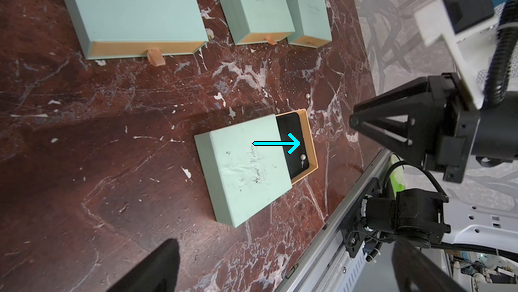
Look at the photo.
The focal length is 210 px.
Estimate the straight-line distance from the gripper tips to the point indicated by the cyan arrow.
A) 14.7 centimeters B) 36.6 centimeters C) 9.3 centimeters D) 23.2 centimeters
D
